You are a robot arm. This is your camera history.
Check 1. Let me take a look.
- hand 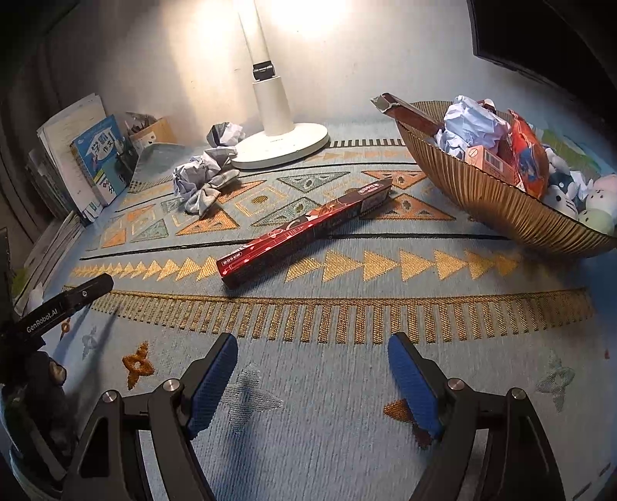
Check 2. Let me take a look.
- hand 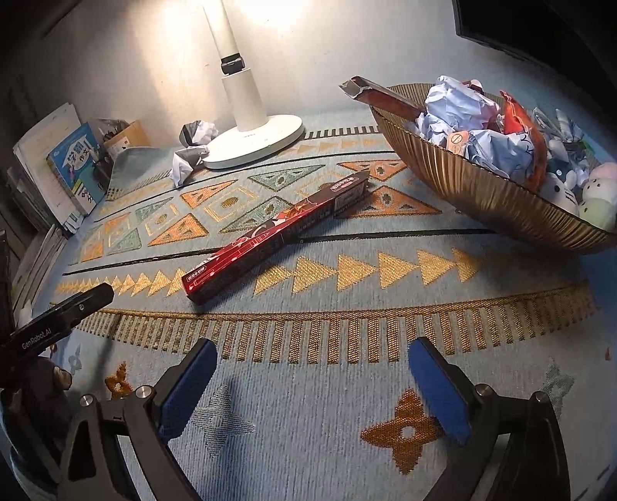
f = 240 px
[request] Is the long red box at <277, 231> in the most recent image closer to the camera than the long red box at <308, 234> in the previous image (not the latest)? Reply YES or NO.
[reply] YES
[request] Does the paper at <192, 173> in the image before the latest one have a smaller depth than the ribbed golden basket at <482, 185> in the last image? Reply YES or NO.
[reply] NO
